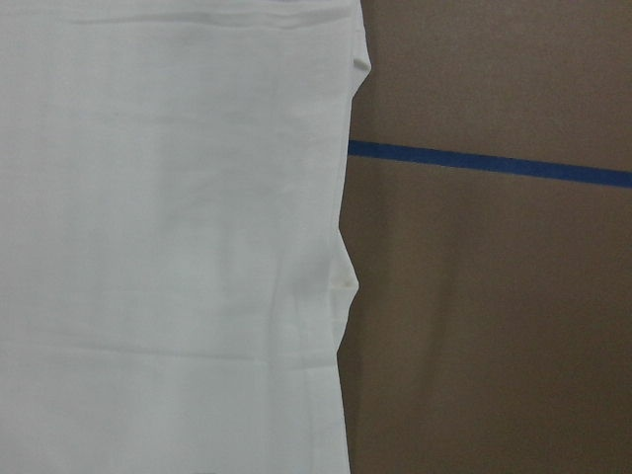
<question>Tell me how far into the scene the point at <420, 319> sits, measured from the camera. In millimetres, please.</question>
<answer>292 millimetres</answer>
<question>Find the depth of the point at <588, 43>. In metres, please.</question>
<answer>0.292 metres</answer>
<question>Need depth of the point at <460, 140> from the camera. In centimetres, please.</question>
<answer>29.6 centimetres</answer>
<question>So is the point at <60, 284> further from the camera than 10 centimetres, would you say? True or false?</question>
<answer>true</answer>
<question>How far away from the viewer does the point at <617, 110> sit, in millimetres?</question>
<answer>288 millimetres</answer>
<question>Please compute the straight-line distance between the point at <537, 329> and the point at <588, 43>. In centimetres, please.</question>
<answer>18.5 centimetres</answer>
